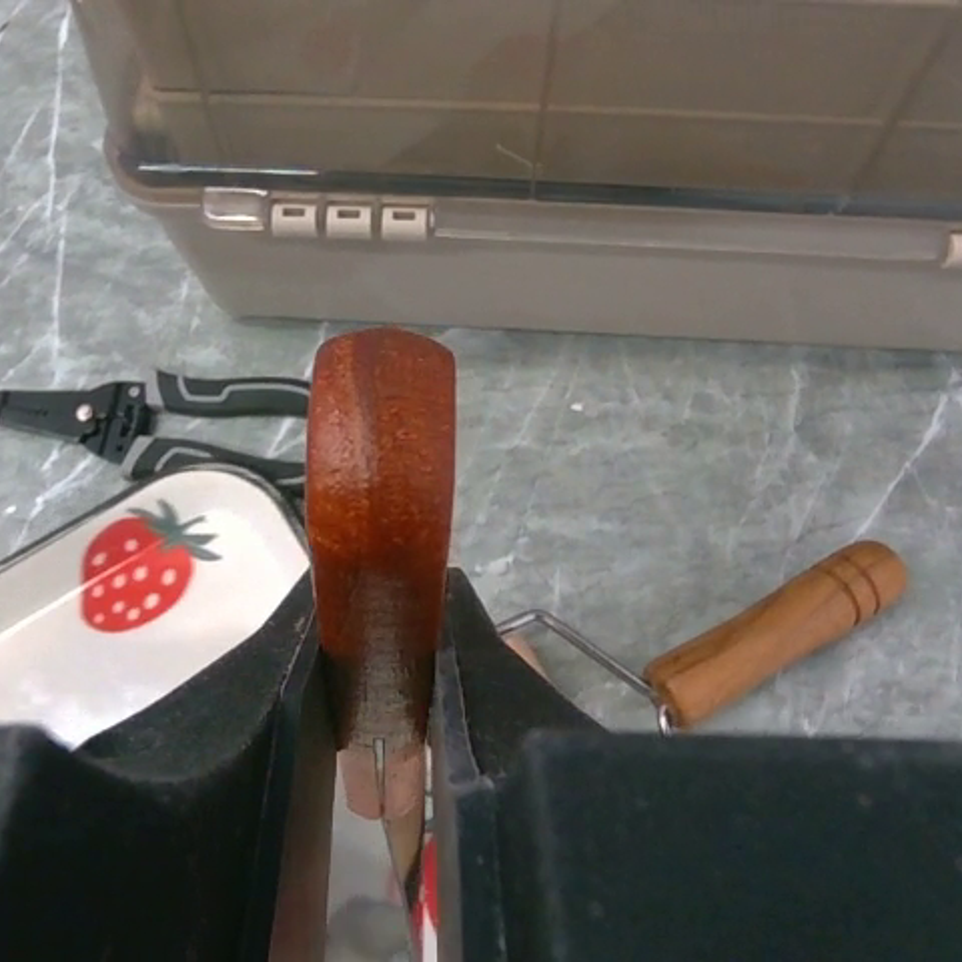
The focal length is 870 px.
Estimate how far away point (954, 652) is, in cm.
36.2
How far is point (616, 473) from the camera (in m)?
0.393
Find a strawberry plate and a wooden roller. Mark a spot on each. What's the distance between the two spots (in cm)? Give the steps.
Strawberry plate: at (87, 626), depth ≈ 36.9 cm
Wooden roller: at (842, 592), depth ≈ 34.2 cm
Offset across the image ≈ 31.0 cm
Depth offset = 36.9 − 34.2 = 2.7 cm
Distance = √(offset across the image² + depth offset²) = √(31.0² + 2.7²) = 31.1 cm
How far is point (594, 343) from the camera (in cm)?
41.8
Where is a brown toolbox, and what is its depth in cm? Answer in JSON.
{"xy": [824, 171], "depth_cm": 29.7}
